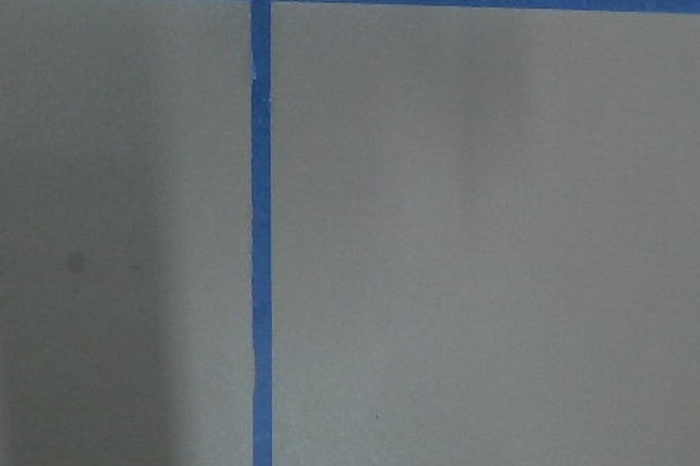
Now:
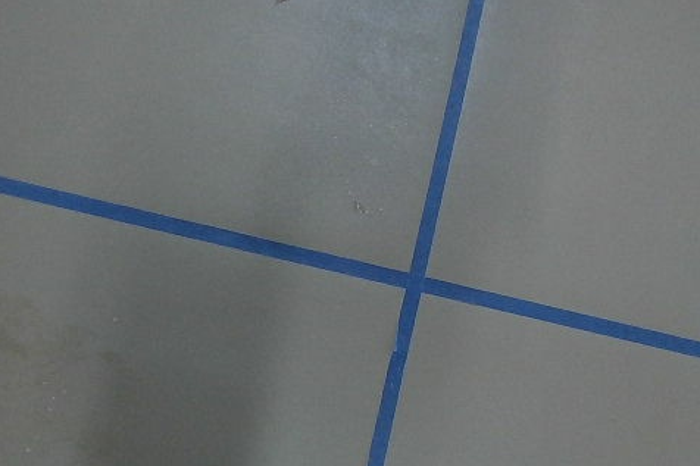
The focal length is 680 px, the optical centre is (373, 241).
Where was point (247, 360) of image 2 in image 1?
[80, 127]
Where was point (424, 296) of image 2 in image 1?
[275, 4]
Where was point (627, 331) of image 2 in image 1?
out of view
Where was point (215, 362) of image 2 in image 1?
[42, 136]
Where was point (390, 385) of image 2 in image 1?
[258, 121]
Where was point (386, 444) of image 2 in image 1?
[268, 189]
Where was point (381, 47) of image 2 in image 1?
out of view
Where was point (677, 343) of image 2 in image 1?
[593, 0]
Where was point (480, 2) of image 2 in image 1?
out of view
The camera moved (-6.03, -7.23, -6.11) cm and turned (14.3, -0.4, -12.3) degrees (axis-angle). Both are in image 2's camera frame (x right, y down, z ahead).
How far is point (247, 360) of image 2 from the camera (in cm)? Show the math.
Same point in image 1: (80, 127)
Lens distortion: small
Without the rotation = (80, 127) rotated by (-14.3, 0.4, 12.3) degrees = (104, 239)
Parallax in x = 104 - 247 = -143 px
Pixels from centre = 104 - 373 = -269 px
Depth = (focal length × move right - pixels from centre × move ahead) / parallax = (680 × (-6.03) - (-269) × (-6.11)) / (-143) = (-4100.4 - 1643.59) / (-143) = -5743.99 / (-143) = 40.2 cm
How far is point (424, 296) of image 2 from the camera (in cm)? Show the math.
Same point in image 1: (275, 4)
Lens distortion: small
Without the rotation = (275, 4) rotated by (-14.3, 0.4, 12.3) degrees = (317, 168)
Parallax in y = 168 - 296 = -128 px
Pixels from centre = 168 - 241 = -73 px
Depth = (focal length × move down - pixels from centre × move ahead) / parallax = (680 × (-7.23) - (-73) × (-6.11)) / (-128) = (-4916.4 - 446.03) / (-128) = -5362.43 / (-128) = 41.9 cm
